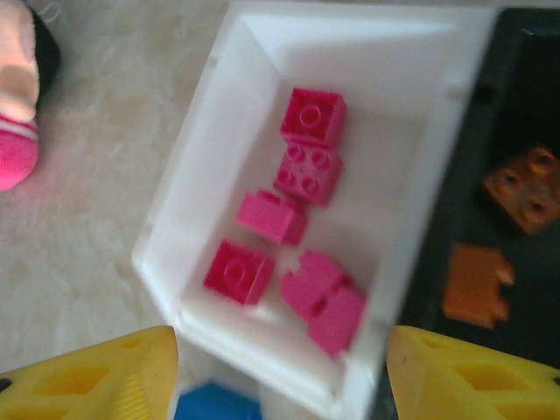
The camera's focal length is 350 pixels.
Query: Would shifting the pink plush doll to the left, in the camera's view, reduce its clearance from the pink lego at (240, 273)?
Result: no
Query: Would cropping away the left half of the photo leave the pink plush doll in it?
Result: no
